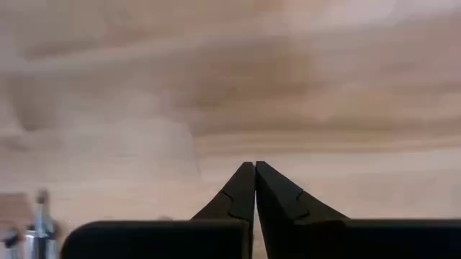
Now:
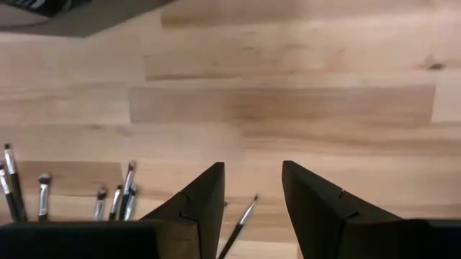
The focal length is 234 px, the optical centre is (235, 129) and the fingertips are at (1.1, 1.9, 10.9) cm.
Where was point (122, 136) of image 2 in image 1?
[15, 153]
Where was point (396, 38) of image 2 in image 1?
out of view
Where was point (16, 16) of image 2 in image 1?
out of view
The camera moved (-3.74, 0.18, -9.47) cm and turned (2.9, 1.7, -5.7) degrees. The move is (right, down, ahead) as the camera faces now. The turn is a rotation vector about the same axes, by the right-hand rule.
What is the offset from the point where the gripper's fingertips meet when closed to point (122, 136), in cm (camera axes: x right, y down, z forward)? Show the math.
In image 1: (15, 153)
Lens distortion: small
Without the rotation = (15, 153) rotated by (-2.9, -1.7, 5.7) degrees = (-1, 143)
Shift in x = -1 − 122 = -123 px
Pixels from centre = -1 − 235 = -236 px
Depth = (focal length × move right − pixels from centre × move ahead) ÷ shift = (234 × (-3.74) − (-236) × (-9.47)) ÷ (-123) = (-875.16 − 2234.92) ÷ (-123) = -3110.08 ÷ (-123) = 25.3 cm
Right of the camera = (x − centre x) × depth ÷ focal length = (122 − 235) × 25.3 ÷ 234 = -12.2 cm
Down from the camera = (y − centre y) × depth ÷ focal length = (136 − 129) × 25.3 ÷ 234 = 0.8 cm
From the fingertips = (right, down, depth) − fingertips = (-12.2, 0.8, 25.3) − (1.1, 1.9, 10.9) = (-13.3, -1.1, 14.4) cm
Would closing now pinch that exact spot? no
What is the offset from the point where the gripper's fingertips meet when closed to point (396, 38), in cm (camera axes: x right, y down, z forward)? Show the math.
In image 1: out of view, so can't triangulate
Estimated depth ≈ 19.4 cm
Right of the camera ≈ 13.5 cm
Down from the camera ≈ -7.7 cm
From the fingertips = (right, down, depth) − fingertips = (13.5, -7.7, 19.4) − (1.1, 1.9, 10.9) = (12.4, -9.6, 8.5) cm
Would closing now pinch that exact spot? no
